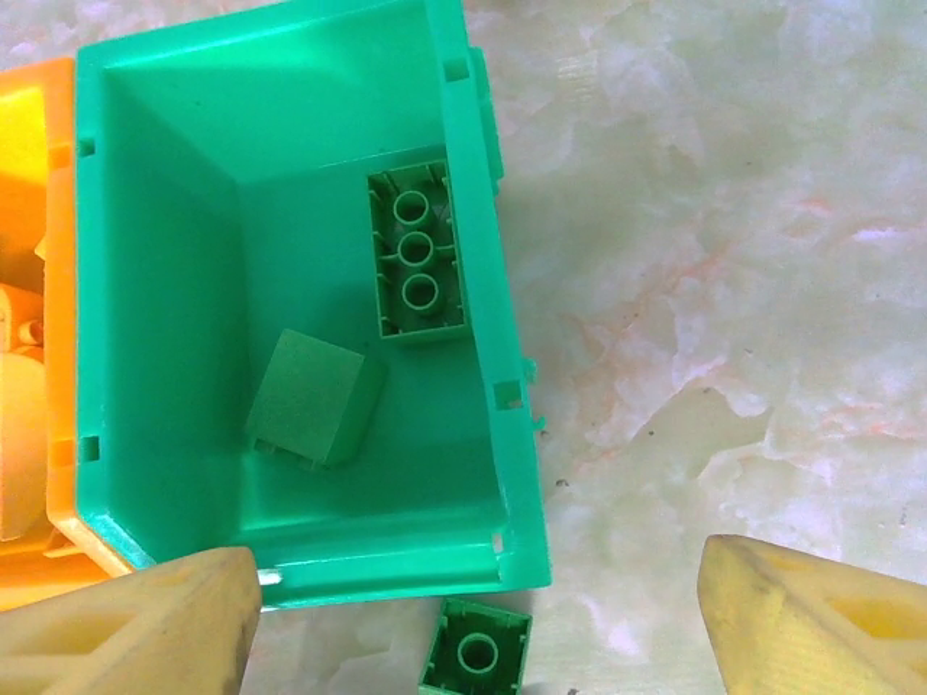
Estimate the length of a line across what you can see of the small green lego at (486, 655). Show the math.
Actual span ≈ 3.2 cm
Edge pixels: (430, 644), (525, 663)
Span in pixels = √((525 - 430)² + (663 - 644)²) = 97 px
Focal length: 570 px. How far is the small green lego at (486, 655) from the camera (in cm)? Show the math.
Depth = focal length · actual span / span in pixels = 570 · 3.2 / 97 = 18.8 cm
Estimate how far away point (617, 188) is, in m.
0.22
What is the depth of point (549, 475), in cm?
20.7
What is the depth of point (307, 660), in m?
0.21
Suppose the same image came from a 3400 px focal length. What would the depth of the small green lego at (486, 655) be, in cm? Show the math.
Depth = focal length · actual span / span in pixels = 3400 · 3.2 / 97 = 112.2 cm
